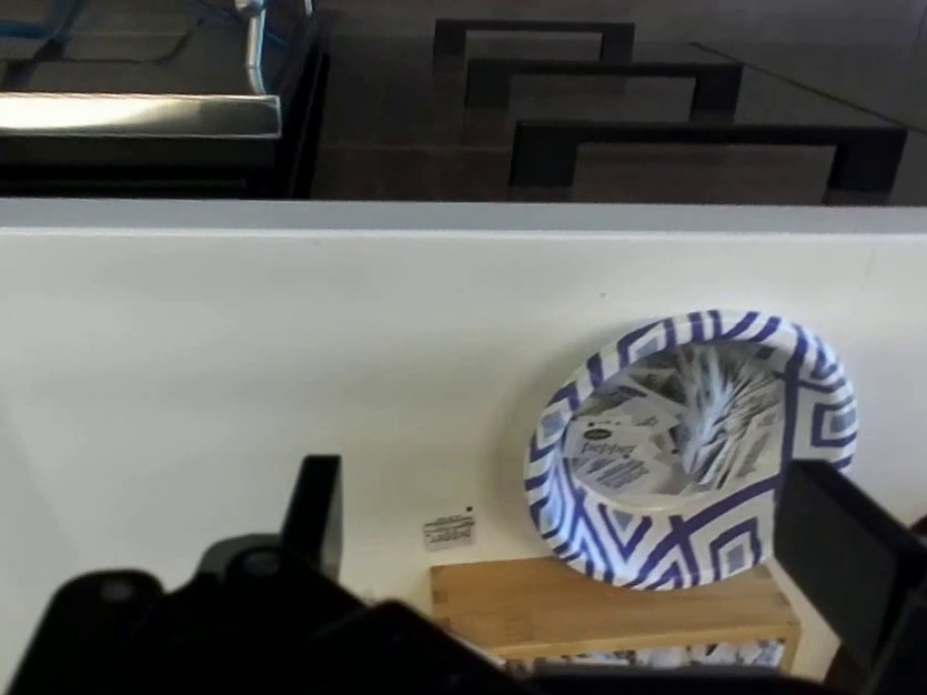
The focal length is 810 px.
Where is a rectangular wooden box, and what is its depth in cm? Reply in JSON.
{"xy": [524, 608], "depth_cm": 40.9}
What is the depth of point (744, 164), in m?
0.476
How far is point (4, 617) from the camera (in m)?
0.441
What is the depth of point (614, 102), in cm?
65.4
